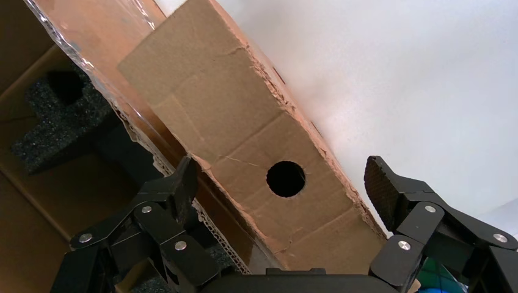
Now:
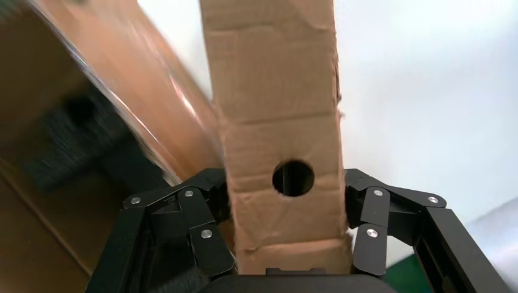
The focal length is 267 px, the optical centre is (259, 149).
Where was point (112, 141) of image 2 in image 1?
[103, 118]
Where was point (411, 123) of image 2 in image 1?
[440, 98]
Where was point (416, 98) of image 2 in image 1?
[448, 69]
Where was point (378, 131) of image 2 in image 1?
[402, 108]
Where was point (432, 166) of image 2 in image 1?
[461, 148]
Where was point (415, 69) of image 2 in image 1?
[451, 34]
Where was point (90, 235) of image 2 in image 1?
[86, 219]
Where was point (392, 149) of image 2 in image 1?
[416, 128]
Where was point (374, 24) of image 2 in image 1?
out of view
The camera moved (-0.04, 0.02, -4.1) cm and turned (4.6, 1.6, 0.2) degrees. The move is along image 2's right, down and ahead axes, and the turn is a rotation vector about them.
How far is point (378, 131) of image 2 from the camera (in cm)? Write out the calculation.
Match in image 1: (402, 108)
Lens distortion: small
With the camera's turn undone = (402, 108) rotated by (-4.6, -1.6, -0.2) degrees = (391, 130)
Shift in x = 391 - 378 = 13 px
Pixels from centre = 391 - 259 = 132 px
Depth = (focal length * move right - pixels from centre * move ahead) / shift = (267 * (-0.04) - 132 * (-4.1)) / 13 = (-10.68 - (-541.2)) / 13 = 530.52 / 13 = 40.8 cm
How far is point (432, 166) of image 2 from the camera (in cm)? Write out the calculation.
Match in image 1: (461, 148)
Lens distortion: small
With the camera's turn undone = (461, 148) rotated by (-4.6, -1.6, -0.2) degrees = (450, 169)
Shift in x = 450 - 432 = 18 px
Pixels from centre = 450 - 259 = 191 px
Depth = (focal length * move right - pixels from centre * move ahead) / shift = (267 * (-0.04) - 191 * (-4.1)) / 18 = (-10.68 - (-783.1)) / 18 = 772.42 / 18 = 42.9 cm
